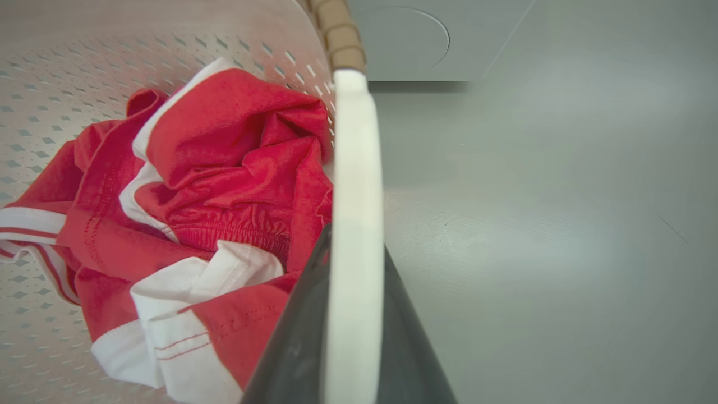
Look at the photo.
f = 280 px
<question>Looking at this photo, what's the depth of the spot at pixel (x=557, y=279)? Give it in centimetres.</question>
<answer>18.9 centimetres</answer>
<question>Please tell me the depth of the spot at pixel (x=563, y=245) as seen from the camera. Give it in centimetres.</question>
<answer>18.9 centimetres</answer>
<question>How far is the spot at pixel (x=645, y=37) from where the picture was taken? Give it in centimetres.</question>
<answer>17.9 centimetres</answer>
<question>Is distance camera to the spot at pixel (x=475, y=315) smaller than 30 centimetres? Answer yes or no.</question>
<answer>yes</answer>
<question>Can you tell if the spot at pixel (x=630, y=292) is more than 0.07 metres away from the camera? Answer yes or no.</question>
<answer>yes</answer>
